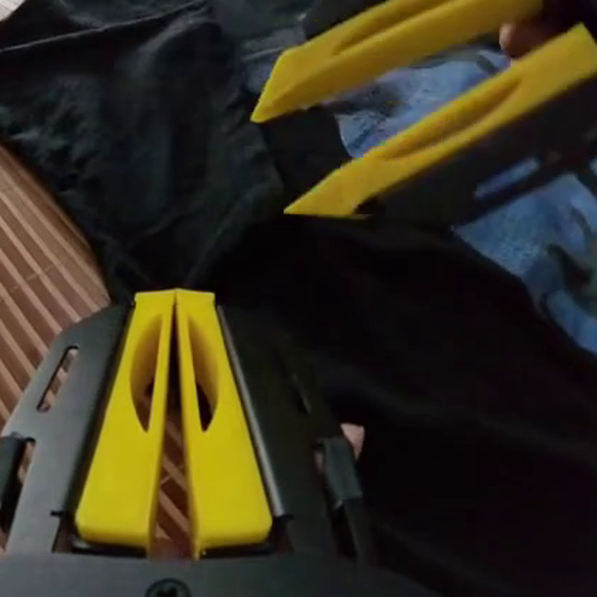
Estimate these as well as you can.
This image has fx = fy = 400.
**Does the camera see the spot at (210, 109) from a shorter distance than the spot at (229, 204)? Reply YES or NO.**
NO

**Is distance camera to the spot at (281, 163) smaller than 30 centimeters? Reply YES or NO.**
NO

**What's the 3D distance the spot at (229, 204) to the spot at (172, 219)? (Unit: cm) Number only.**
7.7

